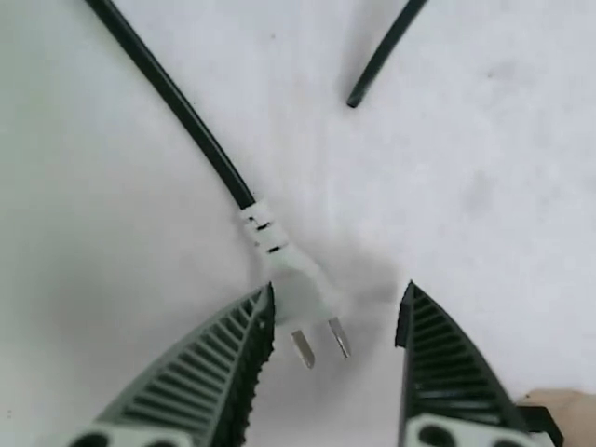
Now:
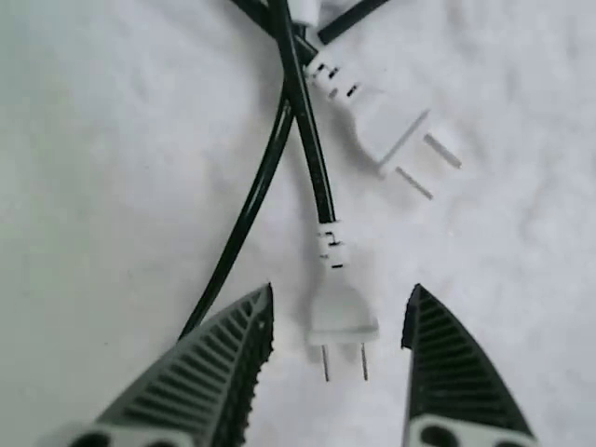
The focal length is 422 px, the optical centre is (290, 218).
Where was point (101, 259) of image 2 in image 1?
out of view
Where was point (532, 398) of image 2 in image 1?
out of view
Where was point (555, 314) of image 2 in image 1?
out of view
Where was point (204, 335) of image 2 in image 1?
on the gripper
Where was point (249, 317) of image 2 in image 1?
on the gripper
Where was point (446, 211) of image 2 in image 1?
out of view
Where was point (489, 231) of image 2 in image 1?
out of view
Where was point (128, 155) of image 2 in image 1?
out of view
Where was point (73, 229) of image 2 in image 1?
out of view
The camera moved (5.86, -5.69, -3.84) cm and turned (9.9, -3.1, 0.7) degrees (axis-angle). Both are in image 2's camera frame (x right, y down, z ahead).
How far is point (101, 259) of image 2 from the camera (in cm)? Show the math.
Match in image 1: out of view, so can't triangulate
Estimated depth ≈ 15.8 cm
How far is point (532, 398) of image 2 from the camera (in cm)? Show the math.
Match in image 1: out of view, so can't triangulate
Estimated depth ≈ 16.2 cm
